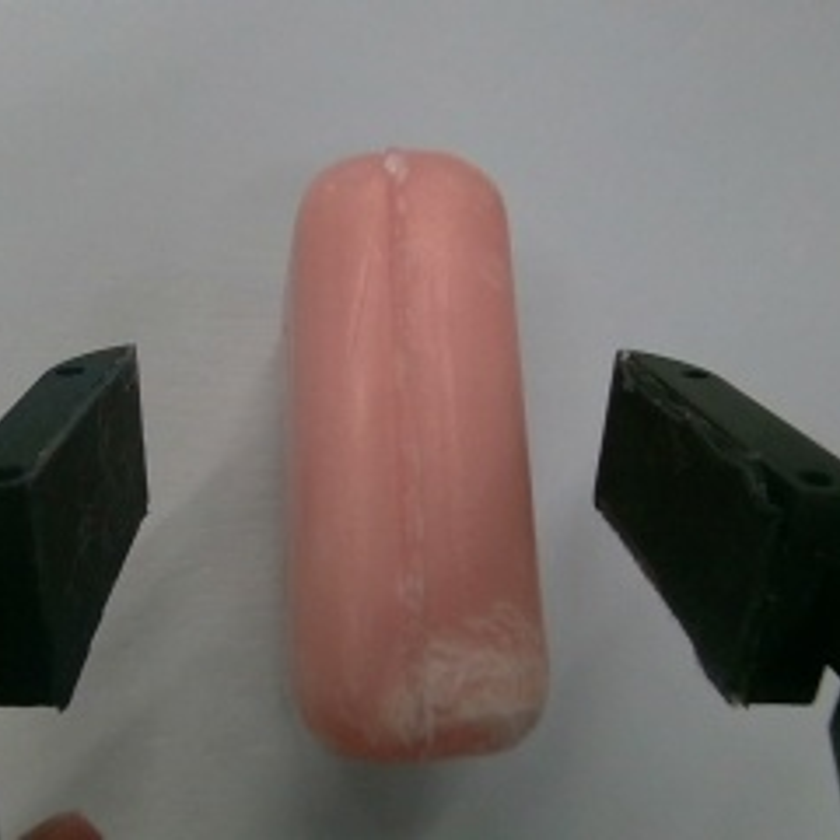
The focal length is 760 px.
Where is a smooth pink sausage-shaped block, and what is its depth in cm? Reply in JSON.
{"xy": [414, 596], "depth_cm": 8.3}
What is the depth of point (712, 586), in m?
0.08
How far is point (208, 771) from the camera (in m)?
0.13
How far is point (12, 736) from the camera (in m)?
0.12
